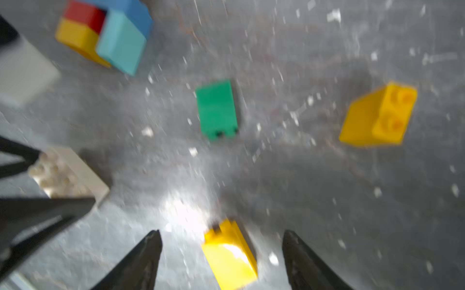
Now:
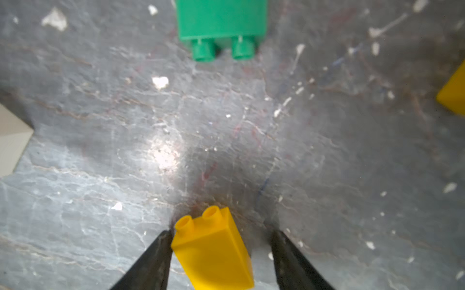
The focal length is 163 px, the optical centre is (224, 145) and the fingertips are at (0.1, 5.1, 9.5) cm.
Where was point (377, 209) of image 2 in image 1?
[335, 214]
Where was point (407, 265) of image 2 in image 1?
[379, 260]
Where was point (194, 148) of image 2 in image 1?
[212, 184]
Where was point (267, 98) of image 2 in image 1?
[247, 153]
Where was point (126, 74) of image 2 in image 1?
[176, 150]
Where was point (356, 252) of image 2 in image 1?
[334, 252]
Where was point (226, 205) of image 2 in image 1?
[234, 219]
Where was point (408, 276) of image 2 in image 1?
[384, 271]
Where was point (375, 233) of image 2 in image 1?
[342, 233]
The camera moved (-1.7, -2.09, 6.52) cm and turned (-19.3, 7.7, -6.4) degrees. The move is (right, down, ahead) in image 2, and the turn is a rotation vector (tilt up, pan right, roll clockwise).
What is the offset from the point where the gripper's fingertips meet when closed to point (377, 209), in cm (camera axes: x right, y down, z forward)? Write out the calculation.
In image 1: (335, 214)
Lens distortion: small
With the camera's turn undone = (335, 214) rotated by (19.3, -7.7, 6.4) degrees = (294, 162)
Parallax in x = 294 - 377 = -83 px
Pixels from centre = 294 - 224 = 70 px
Depth = (focal length · move right - pixels from centre · move ahead) / parallax = (163 · (-1.7) - 70 · 6.52) / (-83) = (-277.1 - 456.4) / (-83) = -733.5 / (-83) = 8.8 cm
Right of the camera ≈ 8.3 cm
Down from the camera ≈ 3.3 cm
From the fingertips = (right, down, depth) - fingertips = (8.3, 3.3, 8.8) - (0.1, 5.1, 9.5) = (8.2, -1.8, -0.7) cm
Would closing now pinch that exact spot? no
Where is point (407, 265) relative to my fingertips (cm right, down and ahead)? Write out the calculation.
In image 1: (379, 260)
Lens distortion: small
With the camera's turn undone = (379, 260) rotated by (19.3, -7.7, 6.4) degrees = (315, 196)
Parallax in x = 315 - 407 = -92 px
Pixels from centre = 315 - 224 = 91 px
Depth = (focal length · move right - pixels from centre · move ahead) / parallax = (163 · (-1.7) - 91 · 6.52) / (-92) = (-277.1 - 593.32) / (-92) = -870.42 / (-92) = 9.5 cm
Right of the camera ≈ 10.7 cm
Down from the camera ≈ 6.5 cm
From the fingertips = (right, down, depth) - fingertips = (10.7, 6.5, 9.5) - (0.1, 5.1, 9.5) = (10.6, 1.4, 0.0) cm
Would closing now pinch that exact spot? no
